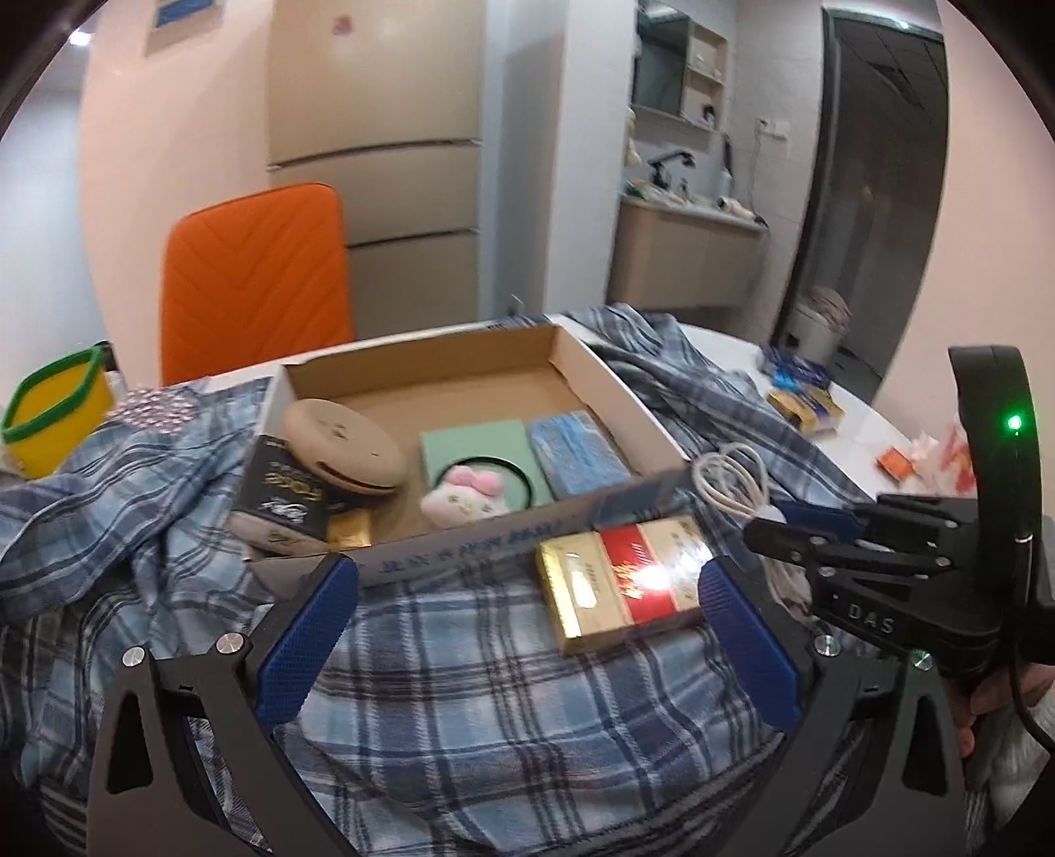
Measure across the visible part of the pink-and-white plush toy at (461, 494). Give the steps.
Physical size ~ 4.3 cm
Edges: (421, 504), (503, 484)
Size in pixels = sqrt((503 - 421)**2 + (504 - 484)**2) = 84 px
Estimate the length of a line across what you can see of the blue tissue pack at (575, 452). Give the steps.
Physical size ~ 4.5 cm
Edges: (542, 468), (606, 438)
Size in pixels = sqrt((606 - 542)**2 + (468 - 438)**2) = 71 px
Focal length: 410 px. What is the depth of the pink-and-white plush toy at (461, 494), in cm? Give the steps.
Depth = focal length * physical size / size in pixels = 410 * 4.3 / 84 = 21.0 cm
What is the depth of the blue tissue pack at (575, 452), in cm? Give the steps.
Depth = focal length * physical size / size in pixels = 410 * 4.5 / 71 = 26.0 cm
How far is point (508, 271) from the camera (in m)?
1.445
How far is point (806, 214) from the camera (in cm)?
129.1
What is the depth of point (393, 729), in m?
0.130
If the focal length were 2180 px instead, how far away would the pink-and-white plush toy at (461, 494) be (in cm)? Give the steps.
Depth = focal length * physical size / size in pixels = 2180 * 4.3 / 84 = 111.6 cm
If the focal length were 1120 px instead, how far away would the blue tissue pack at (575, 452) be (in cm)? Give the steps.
Depth = focal length * physical size / size in pixels = 1120 * 4.5 / 71 = 71.0 cm
